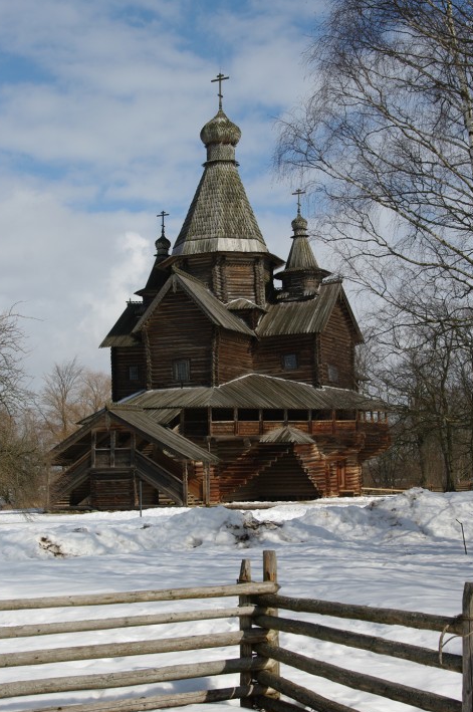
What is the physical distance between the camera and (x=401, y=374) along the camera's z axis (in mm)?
13020

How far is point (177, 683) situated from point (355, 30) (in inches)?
368

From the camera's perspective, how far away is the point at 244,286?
122ft

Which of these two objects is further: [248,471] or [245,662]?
[248,471]

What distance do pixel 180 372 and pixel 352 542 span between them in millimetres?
18673

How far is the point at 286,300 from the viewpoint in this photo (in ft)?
126

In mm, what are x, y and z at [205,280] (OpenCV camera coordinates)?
(-1407, -3405, 37199)

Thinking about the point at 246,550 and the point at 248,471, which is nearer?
the point at 246,550

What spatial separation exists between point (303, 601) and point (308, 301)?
3149cm

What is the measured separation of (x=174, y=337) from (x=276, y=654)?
2797cm

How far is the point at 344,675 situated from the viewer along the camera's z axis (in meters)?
6.30

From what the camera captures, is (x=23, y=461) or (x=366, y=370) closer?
(x=366, y=370)

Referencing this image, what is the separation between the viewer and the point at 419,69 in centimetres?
1158

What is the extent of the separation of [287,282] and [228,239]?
416cm

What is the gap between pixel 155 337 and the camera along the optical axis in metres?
35.2

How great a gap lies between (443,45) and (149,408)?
77.2 feet

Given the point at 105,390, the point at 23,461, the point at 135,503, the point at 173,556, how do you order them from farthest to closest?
1. the point at 105,390
2. the point at 135,503
3. the point at 23,461
4. the point at 173,556

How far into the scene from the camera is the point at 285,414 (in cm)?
3269

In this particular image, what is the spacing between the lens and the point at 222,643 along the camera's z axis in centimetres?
720

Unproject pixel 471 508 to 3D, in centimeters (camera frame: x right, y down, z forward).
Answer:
(507, 329, 1767)

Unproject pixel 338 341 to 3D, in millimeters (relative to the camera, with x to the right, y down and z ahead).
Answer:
(4776, -655, 38289)

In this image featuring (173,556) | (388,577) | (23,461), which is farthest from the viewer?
(23,461)

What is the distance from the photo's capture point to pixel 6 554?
16.0 meters
